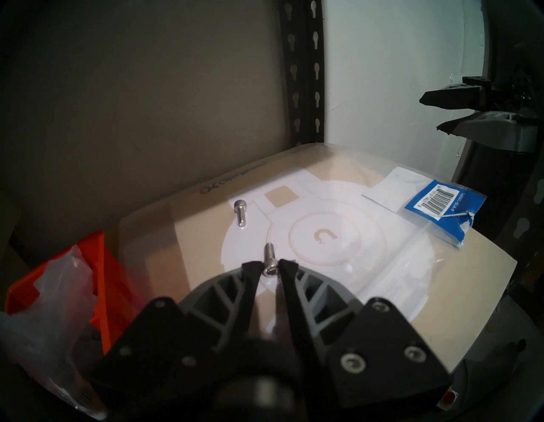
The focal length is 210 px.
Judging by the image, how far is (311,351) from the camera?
0.061m

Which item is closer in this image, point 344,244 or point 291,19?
point 344,244

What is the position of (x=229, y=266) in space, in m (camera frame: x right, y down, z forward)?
(-0.026, 0.035, 0.127)

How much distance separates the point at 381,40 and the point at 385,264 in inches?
16.37

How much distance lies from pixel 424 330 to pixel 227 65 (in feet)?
0.989

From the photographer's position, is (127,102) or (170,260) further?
(127,102)

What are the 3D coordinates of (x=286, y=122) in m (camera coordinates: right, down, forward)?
(0.026, -0.136, 0.314)

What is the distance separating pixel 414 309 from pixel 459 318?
25 millimetres

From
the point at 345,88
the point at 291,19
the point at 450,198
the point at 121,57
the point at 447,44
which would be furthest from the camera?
the point at 447,44

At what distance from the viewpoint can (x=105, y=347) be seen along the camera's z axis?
0.219 ft

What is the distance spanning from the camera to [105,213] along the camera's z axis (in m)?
0.247

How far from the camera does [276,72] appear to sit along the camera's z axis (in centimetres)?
26.5

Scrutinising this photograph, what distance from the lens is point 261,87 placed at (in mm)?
268

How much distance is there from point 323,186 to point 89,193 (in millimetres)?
273

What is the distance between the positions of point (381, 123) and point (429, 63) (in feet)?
0.740

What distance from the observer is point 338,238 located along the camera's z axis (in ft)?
0.435

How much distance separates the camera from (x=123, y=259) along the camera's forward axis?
0.143 metres

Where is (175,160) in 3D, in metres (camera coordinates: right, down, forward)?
(-0.124, -0.065, 0.263)

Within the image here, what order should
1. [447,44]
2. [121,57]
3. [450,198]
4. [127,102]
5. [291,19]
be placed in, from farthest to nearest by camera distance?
[447,44] → [291,19] → [127,102] → [121,57] → [450,198]

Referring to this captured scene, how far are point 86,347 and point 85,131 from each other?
0.223 m

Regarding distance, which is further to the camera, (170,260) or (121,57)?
(121,57)

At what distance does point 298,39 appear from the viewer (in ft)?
0.776

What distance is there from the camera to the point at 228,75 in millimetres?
239
